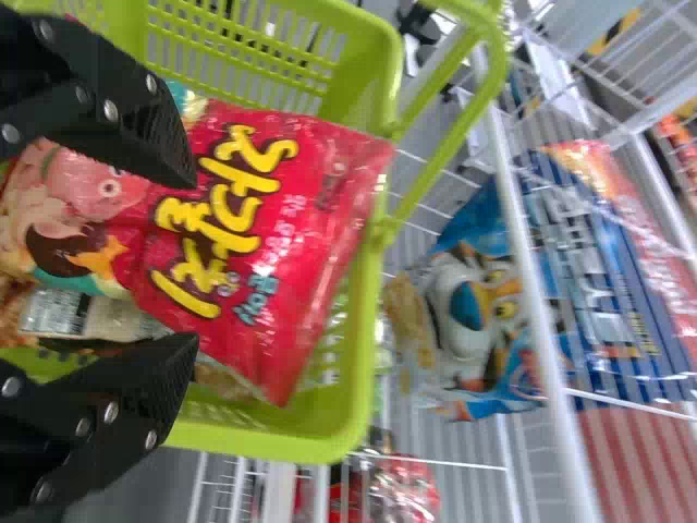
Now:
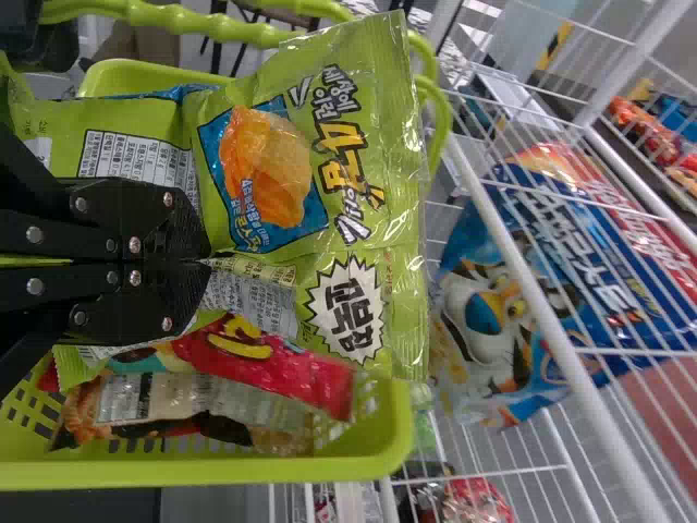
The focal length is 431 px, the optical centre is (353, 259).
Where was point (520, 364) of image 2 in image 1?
[492, 366]
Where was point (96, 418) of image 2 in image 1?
[20, 326]
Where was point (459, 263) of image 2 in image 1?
[456, 245]
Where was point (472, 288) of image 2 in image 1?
[464, 275]
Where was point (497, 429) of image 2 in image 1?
[448, 419]
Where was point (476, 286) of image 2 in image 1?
[469, 274]
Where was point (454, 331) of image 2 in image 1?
[432, 315]
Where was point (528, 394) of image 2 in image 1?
[490, 398]
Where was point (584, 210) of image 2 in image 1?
[606, 226]
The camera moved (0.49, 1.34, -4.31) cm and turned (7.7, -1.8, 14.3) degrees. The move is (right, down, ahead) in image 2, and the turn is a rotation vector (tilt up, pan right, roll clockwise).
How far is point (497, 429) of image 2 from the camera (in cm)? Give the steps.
In image 1: (448, 419)
Lens distortion: small
Without the rotation = (448, 419) rotated by (-7.7, 1.8, -14.3) degrees = (515, 457)
Disparity in y = 457 - 429 = 28 px
Pixels from centre = 457 - 259 = 198 px
Depth = (focal length * move down - pixels from centre * move ahead) / disparity = (431 * 1.34 - 198 * (-4.31)) / 28 = (577.54 - (-853.38)) / 28 = 1430.92 / 28 = 51.1 cm
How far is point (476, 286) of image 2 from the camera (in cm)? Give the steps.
In image 1: (469, 274)
Lens distortion: small
Without the rotation = (469, 274) rotated by (-7.7, 1.8, -14.3) degrees = (492, 301)
Disparity in x = 492 - 476 = 16 px
Pixels from centre = 492 - 353 = 139 px
Depth = (focal length * move right - pixels from centre * move ahead) / disparity = (431 * 0.49 - 139 * (-4.31)) / 16 = (211.19 - (-599.09)) / 16 = 810.28 / 16 = 50.6 cm
